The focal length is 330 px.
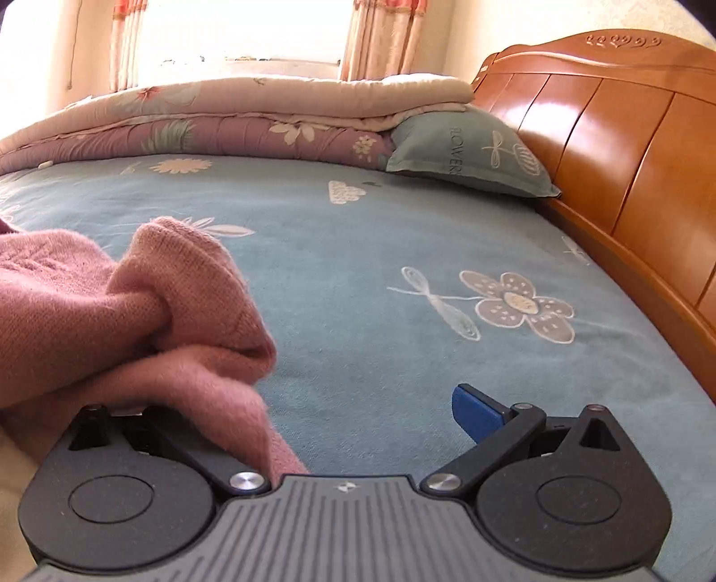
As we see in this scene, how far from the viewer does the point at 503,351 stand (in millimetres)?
288

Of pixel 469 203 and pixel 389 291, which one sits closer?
pixel 389 291

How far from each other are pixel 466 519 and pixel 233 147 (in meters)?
0.899

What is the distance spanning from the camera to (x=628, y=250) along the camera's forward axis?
460 mm

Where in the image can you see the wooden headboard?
[617,148]

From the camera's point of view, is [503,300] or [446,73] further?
[446,73]

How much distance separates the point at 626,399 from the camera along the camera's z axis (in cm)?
24.1

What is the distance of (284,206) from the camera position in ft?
1.603

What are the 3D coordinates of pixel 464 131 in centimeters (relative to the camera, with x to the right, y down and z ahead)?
(27.9, -41.8, 68.0)

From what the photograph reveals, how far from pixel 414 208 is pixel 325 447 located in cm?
47.9

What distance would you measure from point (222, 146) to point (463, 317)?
2.461 feet

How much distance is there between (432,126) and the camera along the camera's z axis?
0.699 metres

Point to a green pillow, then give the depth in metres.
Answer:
(466, 152), 0.674 metres

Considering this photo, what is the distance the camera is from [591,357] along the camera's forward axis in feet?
0.961

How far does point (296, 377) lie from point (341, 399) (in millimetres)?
36

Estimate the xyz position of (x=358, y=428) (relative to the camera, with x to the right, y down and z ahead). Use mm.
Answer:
(7, 78, 207)

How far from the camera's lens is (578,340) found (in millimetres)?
317

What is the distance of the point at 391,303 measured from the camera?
326 millimetres

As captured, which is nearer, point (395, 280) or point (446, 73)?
point (395, 280)
